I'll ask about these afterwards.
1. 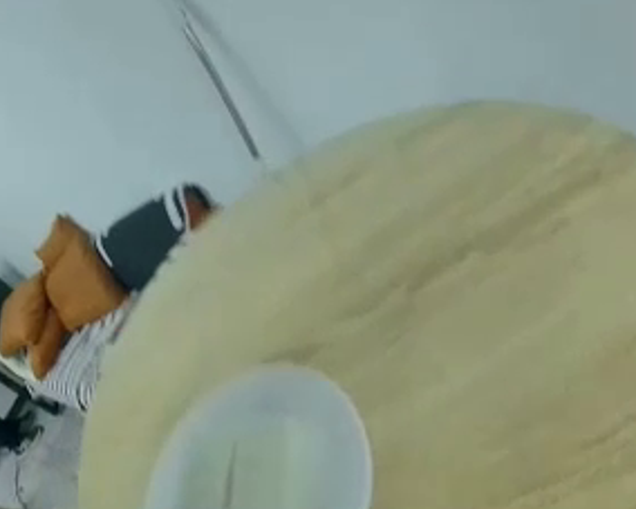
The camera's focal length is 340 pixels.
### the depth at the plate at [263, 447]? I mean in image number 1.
172 mm from the camera.

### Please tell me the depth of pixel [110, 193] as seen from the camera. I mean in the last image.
Pixel [110, 193] sits about 1060 mm away.

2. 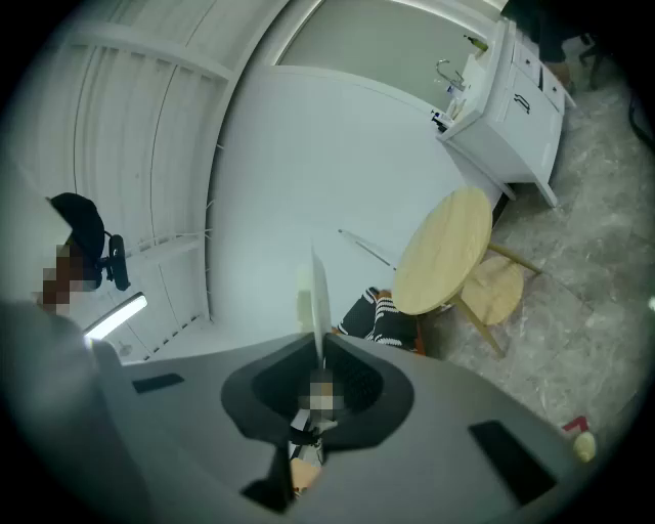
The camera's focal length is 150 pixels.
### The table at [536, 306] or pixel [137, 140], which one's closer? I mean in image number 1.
That's the table at [536, 306].

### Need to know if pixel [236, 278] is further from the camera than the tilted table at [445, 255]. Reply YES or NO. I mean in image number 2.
YES.

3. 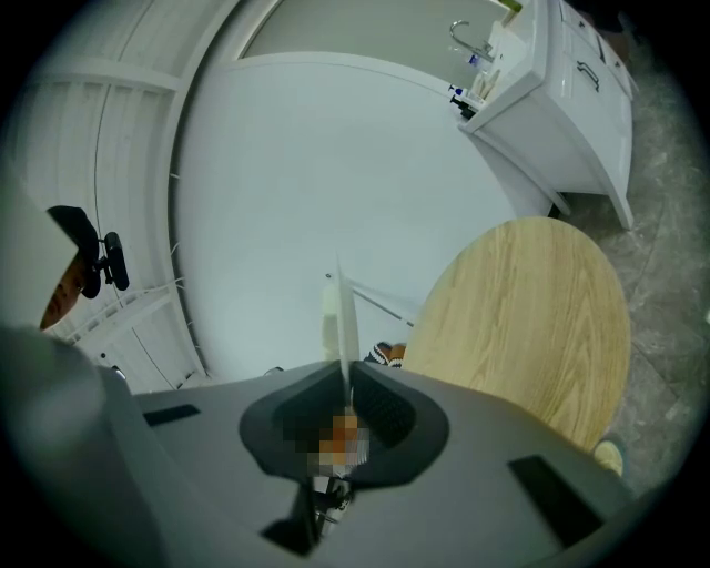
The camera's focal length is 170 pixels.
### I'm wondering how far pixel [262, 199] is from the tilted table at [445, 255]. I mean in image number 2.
About 1423 mm, straight-line.

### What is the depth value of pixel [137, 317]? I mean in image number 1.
I'd estimate 380 mm.

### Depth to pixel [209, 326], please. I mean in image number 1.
Its depth is about 290 mm.

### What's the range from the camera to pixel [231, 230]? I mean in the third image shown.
About 935 mm.

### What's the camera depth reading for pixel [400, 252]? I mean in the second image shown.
Close to 1163 mm.

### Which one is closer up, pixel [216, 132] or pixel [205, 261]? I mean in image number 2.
Looks like pixel [216, 132].

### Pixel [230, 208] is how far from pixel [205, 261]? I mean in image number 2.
It comes to 1084 mm.

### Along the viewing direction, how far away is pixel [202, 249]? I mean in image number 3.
Estimated at 1048 mm.

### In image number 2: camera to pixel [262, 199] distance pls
I'd say 1306 mm.

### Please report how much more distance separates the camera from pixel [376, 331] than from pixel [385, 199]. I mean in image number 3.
About 319 mm.

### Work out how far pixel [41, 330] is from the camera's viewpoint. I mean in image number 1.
It's about 1185 mm away.

